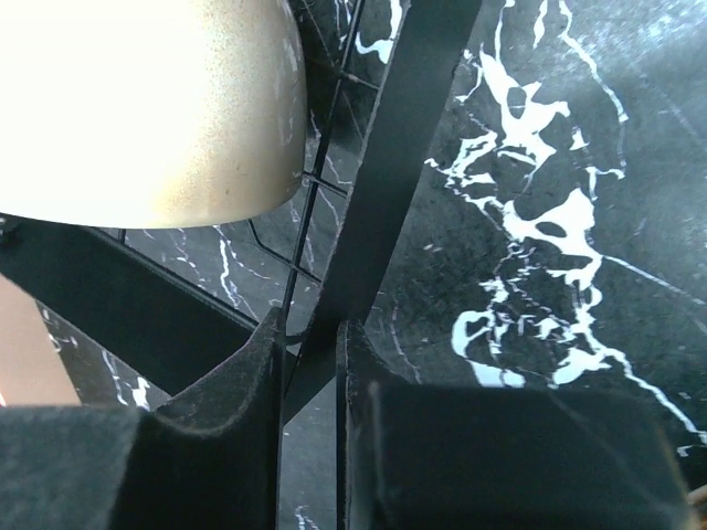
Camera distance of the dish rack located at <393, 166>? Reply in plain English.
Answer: Roughly 14.3 cm.
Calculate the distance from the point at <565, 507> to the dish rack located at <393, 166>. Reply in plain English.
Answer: roughly 12.1 cm
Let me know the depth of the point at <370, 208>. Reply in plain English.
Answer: 14.0 cm, roughly.
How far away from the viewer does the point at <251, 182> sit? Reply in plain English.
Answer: About 11.4 cm from the camera.
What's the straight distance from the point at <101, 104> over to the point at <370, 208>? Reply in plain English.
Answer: I get 7.5 cm.
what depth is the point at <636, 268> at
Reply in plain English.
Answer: About 15.3 cm from the camera.
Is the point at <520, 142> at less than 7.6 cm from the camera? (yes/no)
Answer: No
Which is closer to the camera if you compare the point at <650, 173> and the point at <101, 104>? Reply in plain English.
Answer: The closer one is the point at <101, 104>.
